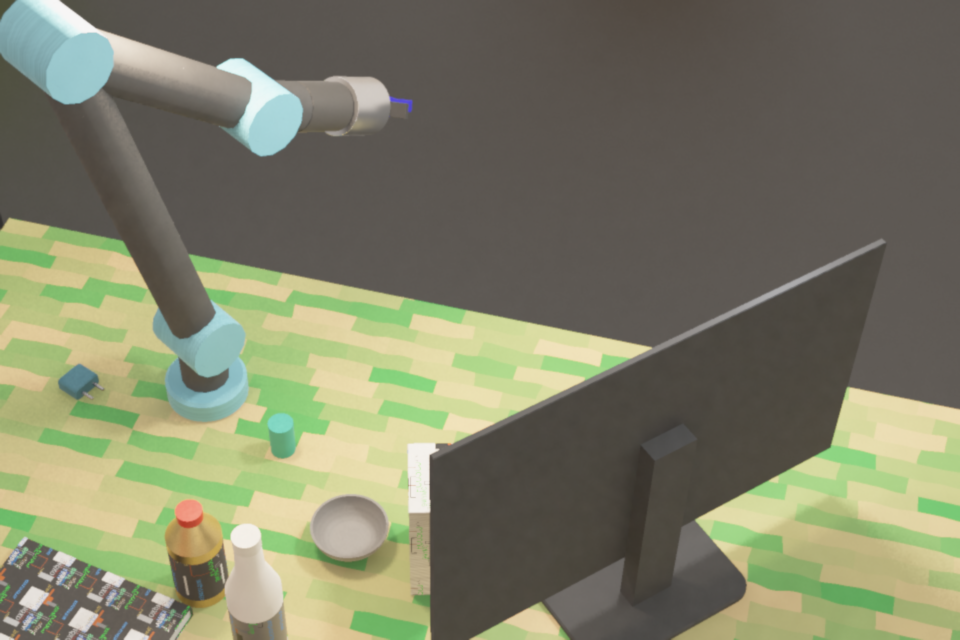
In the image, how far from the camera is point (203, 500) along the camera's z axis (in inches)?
78.94

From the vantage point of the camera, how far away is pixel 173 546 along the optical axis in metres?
1.830

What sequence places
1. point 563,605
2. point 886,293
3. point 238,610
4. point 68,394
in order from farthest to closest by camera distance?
point 886,293
point 68,394
point 563,605
point 238,610

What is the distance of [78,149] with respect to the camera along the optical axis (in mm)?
1712

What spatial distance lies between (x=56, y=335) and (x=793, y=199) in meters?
1.681

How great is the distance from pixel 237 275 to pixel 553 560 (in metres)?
0.714

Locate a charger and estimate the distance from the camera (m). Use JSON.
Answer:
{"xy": [79, 382], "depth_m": 2.104}

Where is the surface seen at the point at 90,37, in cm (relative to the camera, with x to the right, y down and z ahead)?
(-37.5, -27.2, 159.1)

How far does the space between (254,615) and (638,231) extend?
1694 mm

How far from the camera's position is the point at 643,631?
1.878m

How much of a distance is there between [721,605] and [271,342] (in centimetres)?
68.8

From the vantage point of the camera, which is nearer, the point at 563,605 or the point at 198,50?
the point at 563,605

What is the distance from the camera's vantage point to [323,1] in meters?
3.769

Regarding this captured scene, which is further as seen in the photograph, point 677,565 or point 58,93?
point 677,565

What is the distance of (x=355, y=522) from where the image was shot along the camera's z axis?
198.2cm

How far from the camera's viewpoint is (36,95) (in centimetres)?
352.2

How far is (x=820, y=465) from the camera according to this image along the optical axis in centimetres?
205.9

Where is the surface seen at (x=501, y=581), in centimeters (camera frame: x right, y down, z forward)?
(2.3, 27.6, 174.6)

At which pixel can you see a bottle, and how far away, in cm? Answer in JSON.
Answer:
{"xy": [196, 555], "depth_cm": 182.7}
